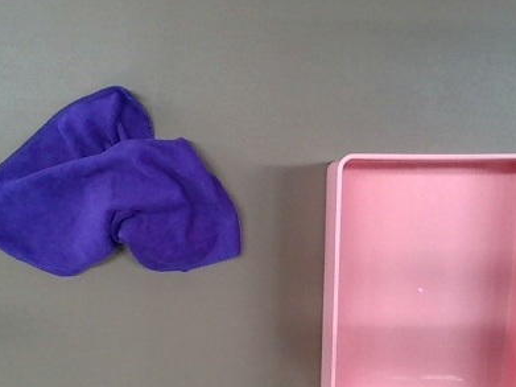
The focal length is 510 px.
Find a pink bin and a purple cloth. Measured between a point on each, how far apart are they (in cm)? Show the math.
Pink bin: pixel (454, 267), depth: about 58.9 cm
Purple cloth: pixel (93, 185), depth: about 56.2 cm
Offset in the image plane: about 42.1 cm
Depth offset = 58.9 - 56.2 = 2.7 cm
Total distance = sqrt(offset in the image plane^2 + depth offset^2) = sqrt(42.1^2 + 2.7^2) = 42.2 cm
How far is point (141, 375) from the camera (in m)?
0.614
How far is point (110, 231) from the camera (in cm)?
56.5
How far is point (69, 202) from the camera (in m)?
0.571
